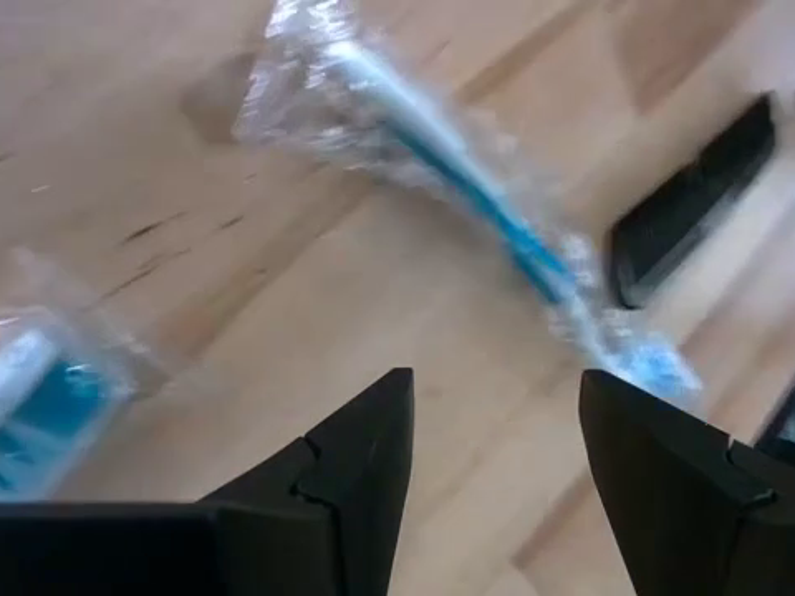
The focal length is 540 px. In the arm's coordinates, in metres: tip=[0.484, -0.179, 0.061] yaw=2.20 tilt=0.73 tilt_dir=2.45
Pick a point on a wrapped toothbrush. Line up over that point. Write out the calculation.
Wrapped toothbrush: pixel (4, 398)
Where the gripper would land: (393, 358)
Error right in the picture ~ -0.077 m
Error up in the picture ~ 0.009 m (as if seen from straight overhead; perspective puts the point's pixel below the landing spot)
Picture right, in the arm's axes = (cos(yaw), sin(yaw)) = (cos(2.20), sin(2.20)) = (-0.589, 0.808)
Picture up, in the arm's axes = (-sin(yaw), cos(yaw)) = (-0.808, -0.589)
Move = error right * picture right + error up * picture up = -0.077 * (-0.589, 0.808) + 0.009 * (-0.808, -0.589) = (0.038, -0.068) m
Goal = tip + move = (0.484, -0.179) + (0.038, -0.068) = (0.522, -0.247) m
Distance to move = sqrt(0.038**2 + (-0.068)**2) = 0.078 m
Lined up to begin with (within 0.02 m)? 0.078 >= 0.02, so no
